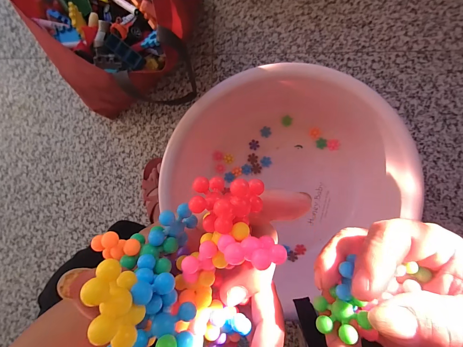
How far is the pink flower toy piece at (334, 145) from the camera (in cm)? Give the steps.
Edge pixels: (326, 144), (339, 144)
True size: about 3.1 cm
Size in pixels = 339 - 326 = 13 px
Focal length: about 270 px
Depth = focal length * true size / size in pixels = 270 * 3.1 / 13 = 64.4 cm
